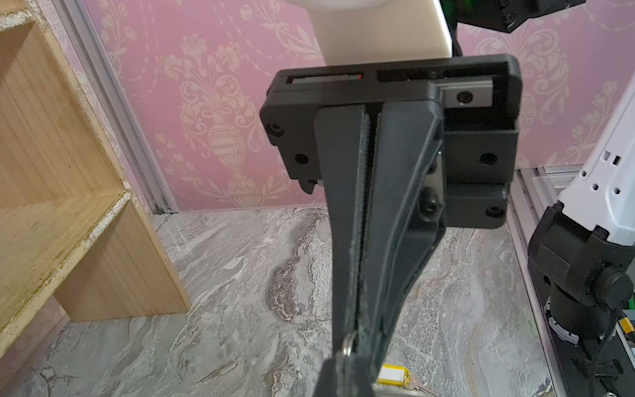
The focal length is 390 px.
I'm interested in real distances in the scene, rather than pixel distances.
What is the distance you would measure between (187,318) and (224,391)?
14.7cm

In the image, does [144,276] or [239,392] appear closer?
[239,392]

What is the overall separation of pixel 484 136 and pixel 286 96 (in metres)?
0.080

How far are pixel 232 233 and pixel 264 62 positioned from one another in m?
0.307

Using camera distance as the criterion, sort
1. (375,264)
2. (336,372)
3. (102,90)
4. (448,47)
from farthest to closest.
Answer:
(102,90), (448,47), (375,264), (336,372)

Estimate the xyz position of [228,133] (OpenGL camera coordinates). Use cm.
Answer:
(-18.0, 12.8, -80.1)

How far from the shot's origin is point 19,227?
496 mm

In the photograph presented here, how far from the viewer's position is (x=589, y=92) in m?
0.603

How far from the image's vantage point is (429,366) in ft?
1.546

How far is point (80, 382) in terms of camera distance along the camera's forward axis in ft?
1.900

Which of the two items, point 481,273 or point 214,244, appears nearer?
point 481,273

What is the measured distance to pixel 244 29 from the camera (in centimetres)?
67.2

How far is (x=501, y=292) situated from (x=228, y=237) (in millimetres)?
482

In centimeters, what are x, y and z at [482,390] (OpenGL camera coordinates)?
(18.2, -19.4, -43.5)

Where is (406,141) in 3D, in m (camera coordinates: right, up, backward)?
(0.030, 0.018, -0.127)

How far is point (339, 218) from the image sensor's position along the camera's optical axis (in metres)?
0.125

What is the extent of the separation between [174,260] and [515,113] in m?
0.699

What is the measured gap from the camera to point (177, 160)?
2.856 feet

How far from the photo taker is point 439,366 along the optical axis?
0.468 meters

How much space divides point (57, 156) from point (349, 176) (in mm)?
489

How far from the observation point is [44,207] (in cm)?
52.6

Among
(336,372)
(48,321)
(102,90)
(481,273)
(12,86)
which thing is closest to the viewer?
(336,372)

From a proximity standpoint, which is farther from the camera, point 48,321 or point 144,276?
point 48,321
